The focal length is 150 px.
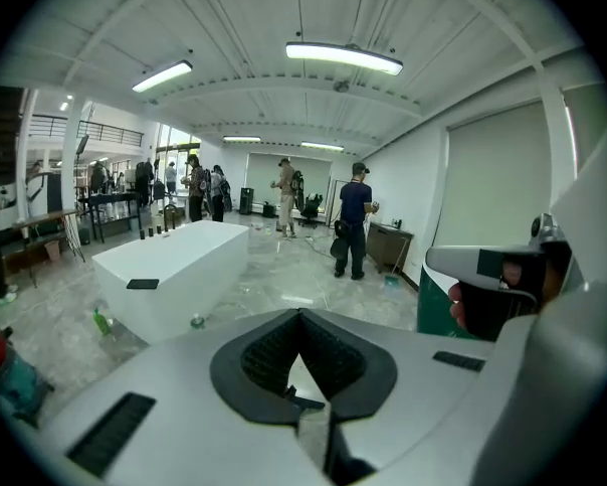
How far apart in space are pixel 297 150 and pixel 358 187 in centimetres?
385.9

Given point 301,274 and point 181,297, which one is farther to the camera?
point 301,274

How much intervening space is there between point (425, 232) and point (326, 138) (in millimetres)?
3362

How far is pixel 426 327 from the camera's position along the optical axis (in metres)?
1.110

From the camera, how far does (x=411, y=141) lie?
91.35 inches

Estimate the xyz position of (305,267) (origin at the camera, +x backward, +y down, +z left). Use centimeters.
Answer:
(-234.7, 37.6, -2.4)

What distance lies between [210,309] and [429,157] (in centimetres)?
360.8

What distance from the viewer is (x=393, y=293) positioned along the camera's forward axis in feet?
6.315

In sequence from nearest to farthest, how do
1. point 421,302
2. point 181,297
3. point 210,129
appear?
point 181,297
point 421,302
point 210,129

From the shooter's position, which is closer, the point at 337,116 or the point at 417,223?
the point at 417,223

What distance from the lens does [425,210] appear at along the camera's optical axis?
6.748 ft

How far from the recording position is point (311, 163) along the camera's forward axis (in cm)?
490.0

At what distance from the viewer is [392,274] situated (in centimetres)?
251.4

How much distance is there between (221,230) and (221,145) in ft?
15.979

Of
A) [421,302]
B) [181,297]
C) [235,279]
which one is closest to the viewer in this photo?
[181,297]

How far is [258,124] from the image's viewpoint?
11.141 feet

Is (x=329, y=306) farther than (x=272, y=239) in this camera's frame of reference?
No

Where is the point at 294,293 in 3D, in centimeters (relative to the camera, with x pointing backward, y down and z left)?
(-168.8, 57.3, 9.5)

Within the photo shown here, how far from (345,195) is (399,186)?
1782mm

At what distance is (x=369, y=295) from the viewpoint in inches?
72.16

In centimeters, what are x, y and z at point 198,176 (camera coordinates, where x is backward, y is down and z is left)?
(-240.2, -126.0, 201.0)

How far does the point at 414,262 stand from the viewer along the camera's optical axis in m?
2.213

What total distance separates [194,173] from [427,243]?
4300 millimetres
